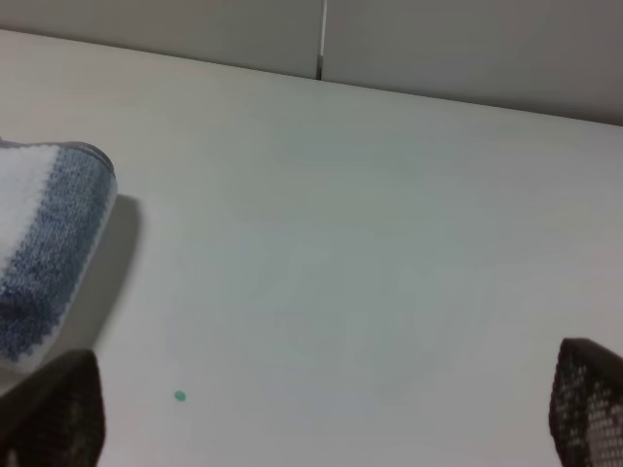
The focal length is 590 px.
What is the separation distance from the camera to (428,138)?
0.61 metres

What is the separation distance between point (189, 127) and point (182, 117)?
1.9cm

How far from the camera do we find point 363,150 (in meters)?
0.59

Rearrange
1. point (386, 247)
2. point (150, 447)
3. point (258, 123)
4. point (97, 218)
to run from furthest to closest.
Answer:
1. point (258, 123)
2. point (386, 247)
3. point (97, 218)
4. point (150, 447)

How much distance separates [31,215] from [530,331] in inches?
14.33

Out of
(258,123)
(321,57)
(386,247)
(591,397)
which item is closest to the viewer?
(591,397)

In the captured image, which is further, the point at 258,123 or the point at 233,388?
the point at 258,123

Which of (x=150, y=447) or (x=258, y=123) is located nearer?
(x=150, y=447)

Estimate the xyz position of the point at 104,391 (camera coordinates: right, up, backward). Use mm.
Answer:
(-137, -103, -391)

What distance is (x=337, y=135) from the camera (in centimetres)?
60.1

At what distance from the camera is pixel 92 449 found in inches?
4.28

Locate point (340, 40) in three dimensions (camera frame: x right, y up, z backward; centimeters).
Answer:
(3.0, 22.3, -68.1)

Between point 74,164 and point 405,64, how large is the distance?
0.41 m

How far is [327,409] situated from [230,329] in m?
0.09

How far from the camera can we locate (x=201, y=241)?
486mm

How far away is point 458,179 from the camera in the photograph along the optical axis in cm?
56.6

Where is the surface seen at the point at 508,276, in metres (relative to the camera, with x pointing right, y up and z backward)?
(0.159, -0.034, -0.486)

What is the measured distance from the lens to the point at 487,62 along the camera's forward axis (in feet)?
2.21

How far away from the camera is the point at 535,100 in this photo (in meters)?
0.70

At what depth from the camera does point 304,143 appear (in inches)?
23.14

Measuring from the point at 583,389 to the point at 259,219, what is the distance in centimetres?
41.6

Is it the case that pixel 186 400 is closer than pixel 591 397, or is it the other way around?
pixel 591 397
